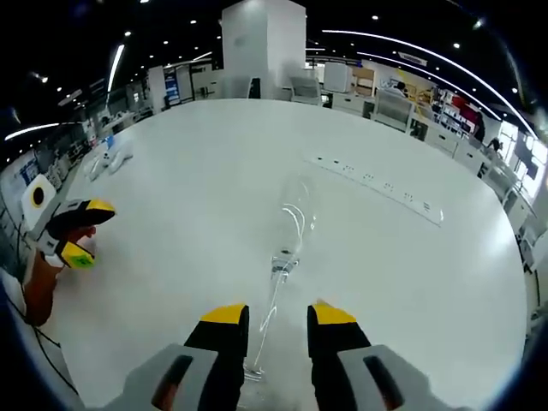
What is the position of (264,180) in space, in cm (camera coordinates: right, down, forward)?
(-2.0, -6.5, 30.1)

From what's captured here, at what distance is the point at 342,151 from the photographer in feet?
1.270

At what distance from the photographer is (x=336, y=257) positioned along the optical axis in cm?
19.5

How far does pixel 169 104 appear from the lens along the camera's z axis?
17.565 feet

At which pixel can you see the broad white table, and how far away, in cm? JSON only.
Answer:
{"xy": [197, 197], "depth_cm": 27.4}

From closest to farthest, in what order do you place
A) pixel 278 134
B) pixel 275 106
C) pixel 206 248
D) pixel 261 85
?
pixel 206 248
pixel 278 134
pixel 275 106
pixel 261 85

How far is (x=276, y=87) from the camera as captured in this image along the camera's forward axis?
2218 millimetres

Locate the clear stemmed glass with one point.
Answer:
[285,257]

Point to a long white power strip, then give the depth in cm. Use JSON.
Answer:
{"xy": [381, 193], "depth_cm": 27.7}

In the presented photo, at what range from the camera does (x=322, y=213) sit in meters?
0.244

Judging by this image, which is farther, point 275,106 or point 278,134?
point 275,106

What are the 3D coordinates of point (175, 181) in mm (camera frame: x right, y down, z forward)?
(-196, -72, 312)

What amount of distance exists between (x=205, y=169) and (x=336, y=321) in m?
0.346

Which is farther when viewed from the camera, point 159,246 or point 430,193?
point 430,193

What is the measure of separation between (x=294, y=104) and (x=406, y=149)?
625 mm

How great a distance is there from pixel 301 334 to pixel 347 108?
231.0cm

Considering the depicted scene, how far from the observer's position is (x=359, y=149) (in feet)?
1.316

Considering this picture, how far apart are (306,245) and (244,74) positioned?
2.934m

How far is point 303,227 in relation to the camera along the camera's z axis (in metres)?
0.228

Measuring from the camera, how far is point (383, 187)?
0.951 ft
